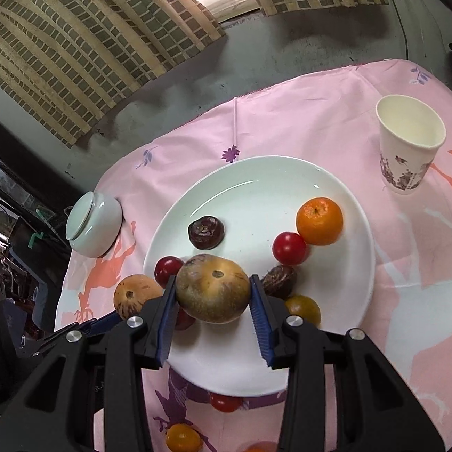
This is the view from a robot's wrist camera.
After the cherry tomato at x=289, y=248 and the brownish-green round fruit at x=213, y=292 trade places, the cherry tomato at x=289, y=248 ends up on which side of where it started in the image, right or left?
Left.
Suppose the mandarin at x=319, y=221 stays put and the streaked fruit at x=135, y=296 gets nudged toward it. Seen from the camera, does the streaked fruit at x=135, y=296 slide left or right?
Right.
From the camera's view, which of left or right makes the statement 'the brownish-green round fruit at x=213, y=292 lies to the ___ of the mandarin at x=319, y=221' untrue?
Right.
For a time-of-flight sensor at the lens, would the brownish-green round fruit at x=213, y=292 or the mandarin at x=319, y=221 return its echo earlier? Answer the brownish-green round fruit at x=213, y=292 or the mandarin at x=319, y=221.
The brownish-green round fruit.
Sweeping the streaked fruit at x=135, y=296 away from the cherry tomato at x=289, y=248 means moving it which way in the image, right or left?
Left.
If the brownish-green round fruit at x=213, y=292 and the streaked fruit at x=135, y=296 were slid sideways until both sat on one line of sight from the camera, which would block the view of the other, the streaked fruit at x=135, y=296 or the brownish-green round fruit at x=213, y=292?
The brownish-green round fruit.
